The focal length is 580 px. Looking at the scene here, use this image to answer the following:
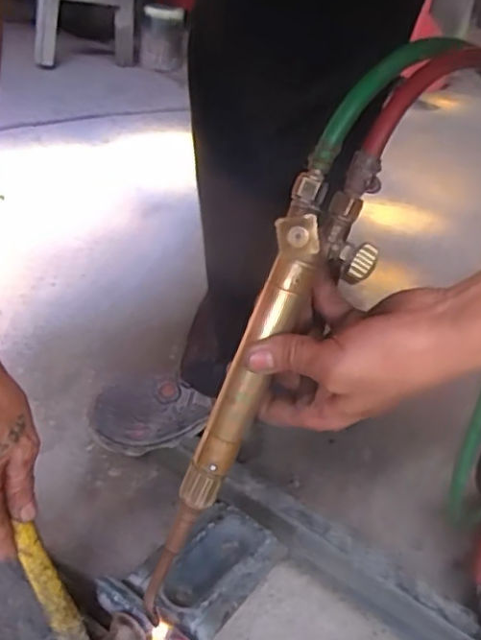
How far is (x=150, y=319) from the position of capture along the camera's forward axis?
1006 mm

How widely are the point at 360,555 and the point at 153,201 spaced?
0.94 meters

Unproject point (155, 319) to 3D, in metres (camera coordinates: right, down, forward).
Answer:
(-0.148, 0.000, 1.006)

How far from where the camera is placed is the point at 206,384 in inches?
25.56

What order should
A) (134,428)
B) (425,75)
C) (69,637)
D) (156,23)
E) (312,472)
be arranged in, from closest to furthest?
1. (425,75)
2. (69,637)
3. (134,428)
4. (312,472)
5. (156,23)

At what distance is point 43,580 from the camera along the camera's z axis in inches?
15.60

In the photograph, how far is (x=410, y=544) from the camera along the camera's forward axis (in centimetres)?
67.2

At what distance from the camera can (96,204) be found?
1.59 metres

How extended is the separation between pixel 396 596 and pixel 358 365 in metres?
0.35

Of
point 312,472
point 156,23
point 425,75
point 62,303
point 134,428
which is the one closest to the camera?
point 425,75

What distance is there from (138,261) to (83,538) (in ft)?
2.06

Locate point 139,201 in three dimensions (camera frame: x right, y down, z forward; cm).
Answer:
(-22.1, -25.5, 129.4)

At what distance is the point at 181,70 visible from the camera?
2258 millimetres

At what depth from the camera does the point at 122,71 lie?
2.07m

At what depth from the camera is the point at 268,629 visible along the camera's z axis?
568mm

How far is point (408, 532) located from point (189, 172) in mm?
1315

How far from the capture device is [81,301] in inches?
39.26

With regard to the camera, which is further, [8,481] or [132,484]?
[132,484]

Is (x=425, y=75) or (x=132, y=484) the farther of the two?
(x=132, y=484)

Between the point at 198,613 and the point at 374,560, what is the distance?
0.19 metres

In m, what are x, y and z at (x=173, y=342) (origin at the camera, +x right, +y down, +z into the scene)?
(-0.111, 0.038, 0.954)

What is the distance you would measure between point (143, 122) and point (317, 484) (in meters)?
1.36

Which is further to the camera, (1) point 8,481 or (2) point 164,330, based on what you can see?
(2) point 164,330
